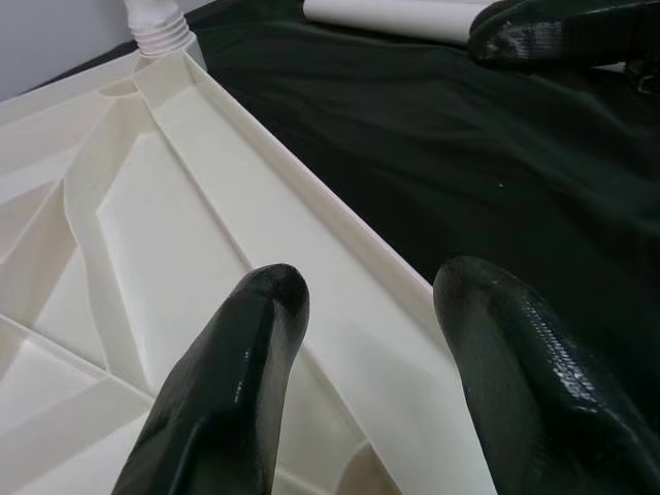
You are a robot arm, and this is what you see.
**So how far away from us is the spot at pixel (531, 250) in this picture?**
0.200 meters

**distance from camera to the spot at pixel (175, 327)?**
0.176 meters

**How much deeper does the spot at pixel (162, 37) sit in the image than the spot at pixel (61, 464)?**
0.170 meters

